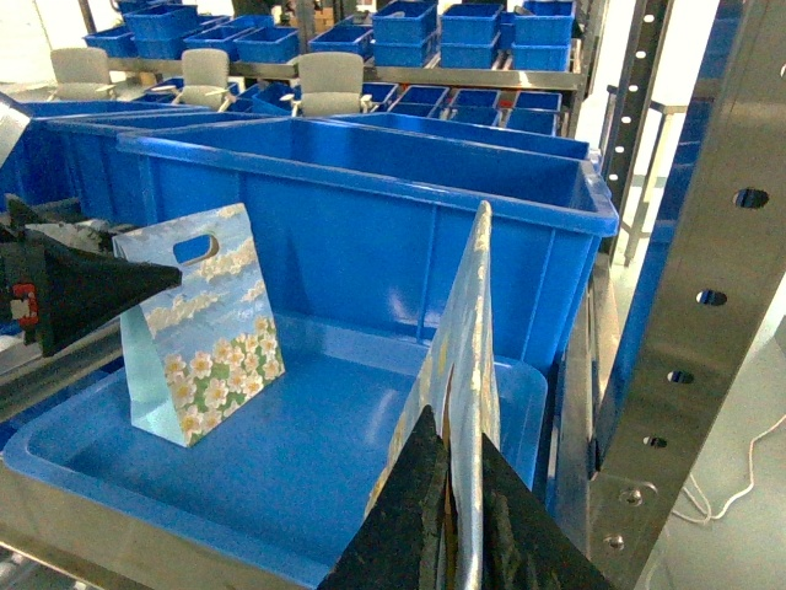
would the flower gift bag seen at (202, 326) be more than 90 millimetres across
yep
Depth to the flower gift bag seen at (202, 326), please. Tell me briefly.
Somewhere near 359 millimetres.
